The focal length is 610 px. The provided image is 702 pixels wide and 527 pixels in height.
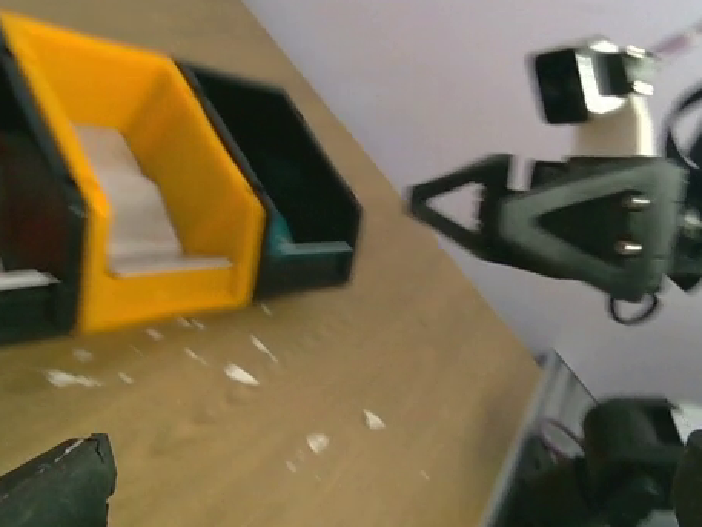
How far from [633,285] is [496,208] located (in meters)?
0.106

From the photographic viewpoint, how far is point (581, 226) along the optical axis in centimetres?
28.1

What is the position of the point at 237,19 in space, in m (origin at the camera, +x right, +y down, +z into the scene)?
(-0.143, -0.308, 0.762)

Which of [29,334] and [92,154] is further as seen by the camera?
[92,154]

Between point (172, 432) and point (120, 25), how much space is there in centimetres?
40.4

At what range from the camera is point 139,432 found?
1.099 ft

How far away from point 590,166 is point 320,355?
27.2 cm

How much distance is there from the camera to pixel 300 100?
74.2cm

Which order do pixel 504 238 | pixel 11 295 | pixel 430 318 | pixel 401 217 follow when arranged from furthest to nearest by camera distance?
pixel 401 217 > pixel 430 318 > pixel 11 295 > pixel 504 238

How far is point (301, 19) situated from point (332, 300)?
0.479 m

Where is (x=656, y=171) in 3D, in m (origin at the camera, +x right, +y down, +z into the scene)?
(0.135, -0.041, 0.257)

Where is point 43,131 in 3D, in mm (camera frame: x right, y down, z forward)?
(-155, -67, 310)

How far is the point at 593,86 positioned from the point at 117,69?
0.990ft

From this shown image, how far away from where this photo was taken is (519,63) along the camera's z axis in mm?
715

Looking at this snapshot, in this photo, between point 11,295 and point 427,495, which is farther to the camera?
point 427,495

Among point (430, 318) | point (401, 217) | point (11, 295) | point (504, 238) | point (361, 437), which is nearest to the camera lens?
point (504, 238)

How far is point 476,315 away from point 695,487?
63.8 cm

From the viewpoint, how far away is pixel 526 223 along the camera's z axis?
252 millimetres

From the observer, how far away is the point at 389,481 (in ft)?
1.452

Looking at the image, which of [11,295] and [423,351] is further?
[423,351]

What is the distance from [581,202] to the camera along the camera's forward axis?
0.921 feet

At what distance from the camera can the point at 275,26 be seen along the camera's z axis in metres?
0.853

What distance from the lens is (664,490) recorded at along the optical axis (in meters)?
0.430
